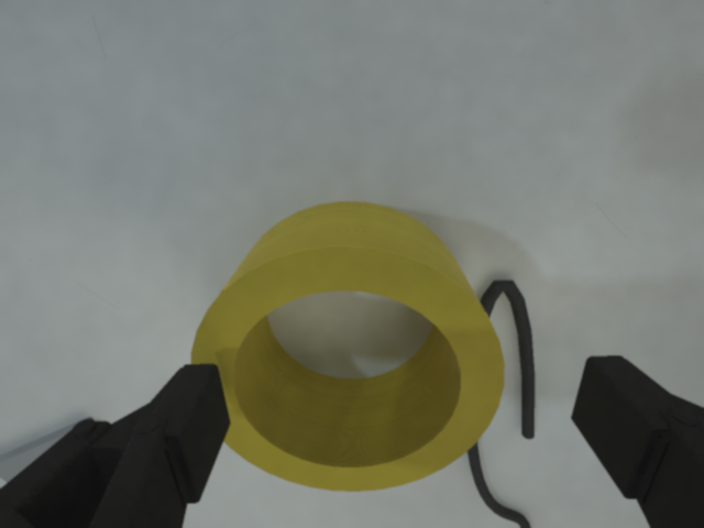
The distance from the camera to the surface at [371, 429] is 0.15 metres.
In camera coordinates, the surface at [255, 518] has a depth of 0.23 metres.
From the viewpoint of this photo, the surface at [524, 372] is 0.17 metres away.
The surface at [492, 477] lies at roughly 0.21 metres from the camera.
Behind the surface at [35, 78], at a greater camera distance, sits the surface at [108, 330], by 0.04 metres.
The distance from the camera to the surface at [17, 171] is 0.14 metres.
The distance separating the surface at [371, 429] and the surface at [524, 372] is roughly 0.08 metres.
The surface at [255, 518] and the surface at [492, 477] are 0.15 metres apart.
